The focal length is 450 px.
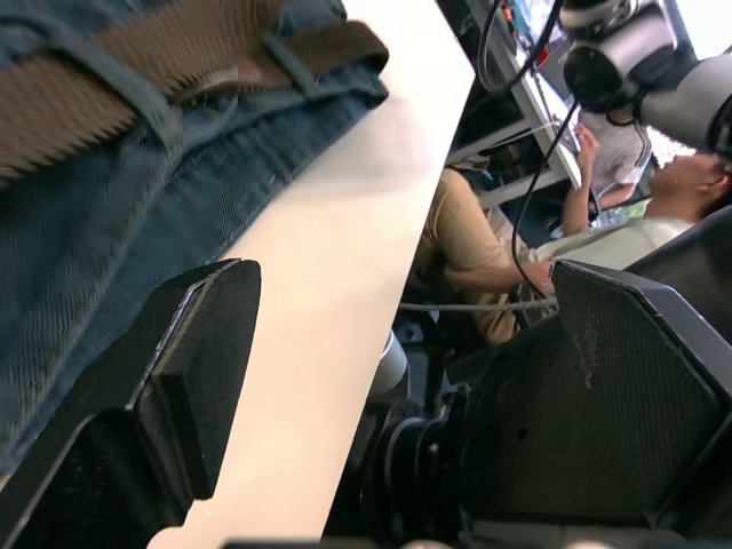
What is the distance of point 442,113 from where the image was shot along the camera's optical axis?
0.52 metres

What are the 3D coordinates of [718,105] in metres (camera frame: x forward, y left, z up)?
(0.310, -0.248, 0.117)

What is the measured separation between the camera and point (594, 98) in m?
0.35

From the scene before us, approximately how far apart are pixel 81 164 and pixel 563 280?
16.4cm

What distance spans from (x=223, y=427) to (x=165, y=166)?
141 millimetres

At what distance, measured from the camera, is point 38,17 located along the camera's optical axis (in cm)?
17.1

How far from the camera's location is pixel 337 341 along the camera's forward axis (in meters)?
0.27

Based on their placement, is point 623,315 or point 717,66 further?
point 717,66

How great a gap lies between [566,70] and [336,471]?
339 mm

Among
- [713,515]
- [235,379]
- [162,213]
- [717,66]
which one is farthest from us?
[717,66]

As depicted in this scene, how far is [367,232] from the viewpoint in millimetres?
331

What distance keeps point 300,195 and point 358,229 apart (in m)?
0.05

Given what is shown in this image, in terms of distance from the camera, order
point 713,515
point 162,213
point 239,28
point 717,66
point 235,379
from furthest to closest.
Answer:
1. point 717,66
2. point 239,28
3. point 162,213
4. point 235,379
5. point 713,515

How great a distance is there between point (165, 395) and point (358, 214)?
0.28 m

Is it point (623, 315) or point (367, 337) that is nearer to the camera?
point (623, 315)

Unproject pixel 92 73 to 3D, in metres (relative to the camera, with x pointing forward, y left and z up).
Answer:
(0.173, 0.106, 0.078)

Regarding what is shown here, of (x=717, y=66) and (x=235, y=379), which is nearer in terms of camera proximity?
(x=235, y=379)

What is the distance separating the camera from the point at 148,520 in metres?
0.07

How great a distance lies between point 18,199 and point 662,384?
0.590 ft

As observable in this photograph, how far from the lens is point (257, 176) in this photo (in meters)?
0.24

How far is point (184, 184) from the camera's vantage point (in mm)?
202

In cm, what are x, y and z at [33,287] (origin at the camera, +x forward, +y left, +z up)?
(14.4, 10.7, -0.5)

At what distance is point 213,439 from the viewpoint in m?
0.07
